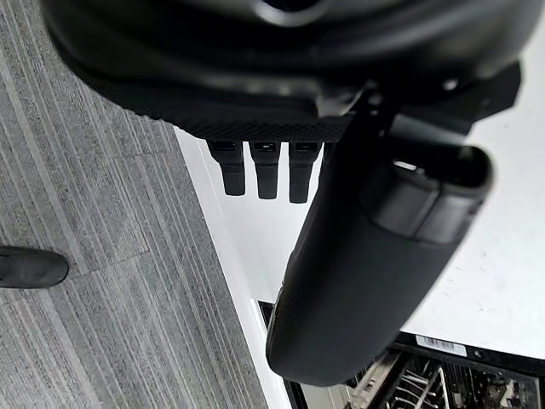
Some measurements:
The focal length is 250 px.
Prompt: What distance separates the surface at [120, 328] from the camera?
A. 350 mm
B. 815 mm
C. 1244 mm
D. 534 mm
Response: D

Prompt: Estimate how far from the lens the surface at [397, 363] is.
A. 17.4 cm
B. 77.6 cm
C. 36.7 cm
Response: C

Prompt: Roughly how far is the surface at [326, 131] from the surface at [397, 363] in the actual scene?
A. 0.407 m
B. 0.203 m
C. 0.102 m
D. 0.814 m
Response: A

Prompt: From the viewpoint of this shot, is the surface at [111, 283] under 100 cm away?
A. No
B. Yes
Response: B

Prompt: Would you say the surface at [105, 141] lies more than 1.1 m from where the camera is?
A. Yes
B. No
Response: B

